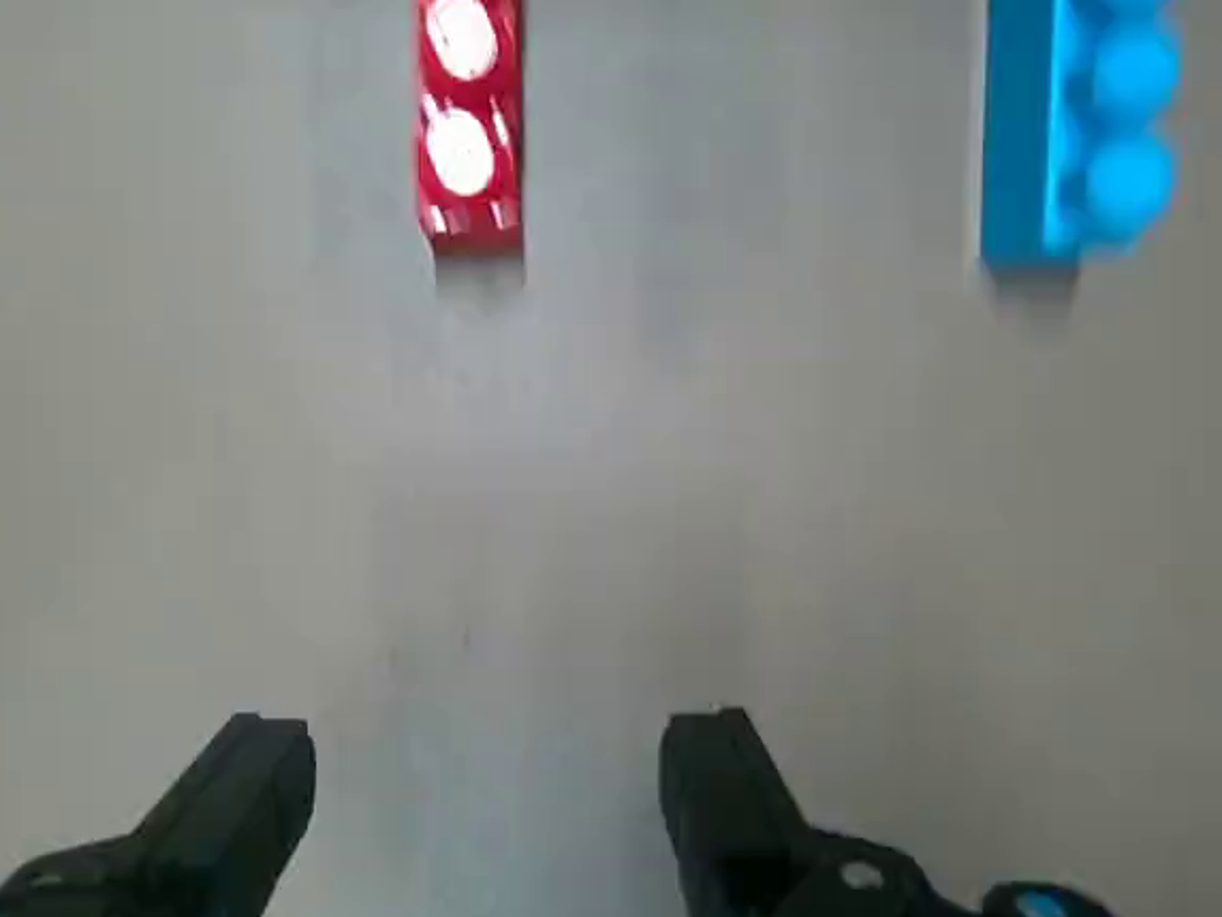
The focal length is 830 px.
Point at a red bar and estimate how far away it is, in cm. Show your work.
Location: (468, 22)
Endpoints: (419, 101), (520, 101)
Size in pixels = 520 - 419 = 101 px
Physical size ≈ 3.1 cm
Distance from the camera = focal length · physical size / size in pixels = 830 · 3.1 / 101 = 25.5 cm
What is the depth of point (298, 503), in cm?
29.5
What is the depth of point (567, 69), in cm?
28.7
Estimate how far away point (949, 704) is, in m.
0.307
